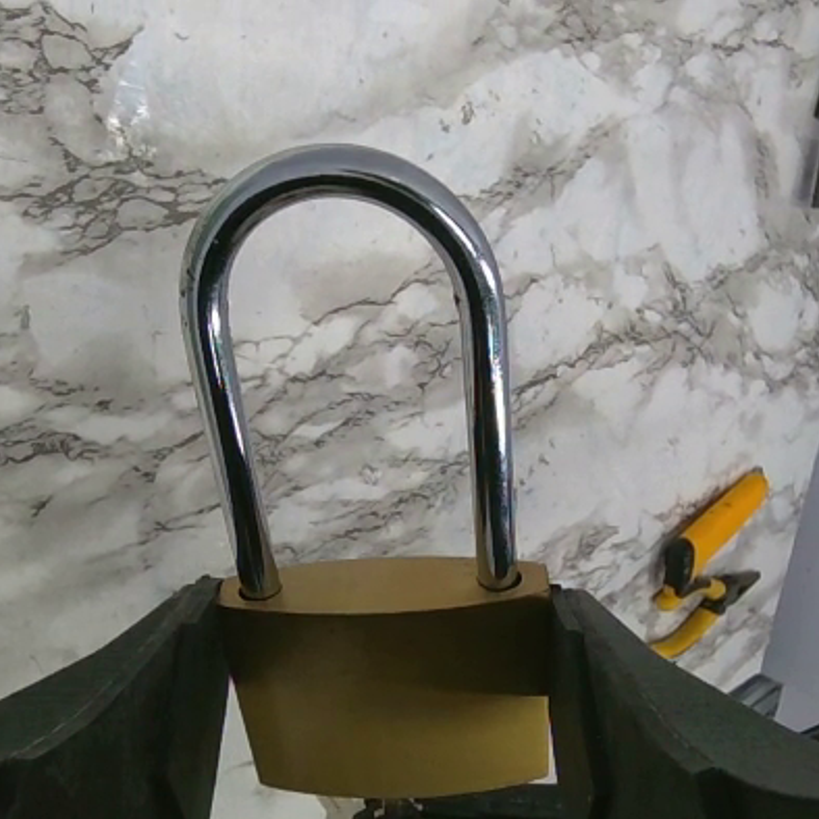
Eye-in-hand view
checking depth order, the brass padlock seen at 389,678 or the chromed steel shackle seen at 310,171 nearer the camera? I'd say the chromed steel shackle.
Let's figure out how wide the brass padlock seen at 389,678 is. It measures about 4.7 centimeters.
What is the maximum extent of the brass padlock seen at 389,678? Approximately 11.1 centimeters.
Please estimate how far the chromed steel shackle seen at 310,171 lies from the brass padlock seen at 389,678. Around 8.2 centimeters, point to point.
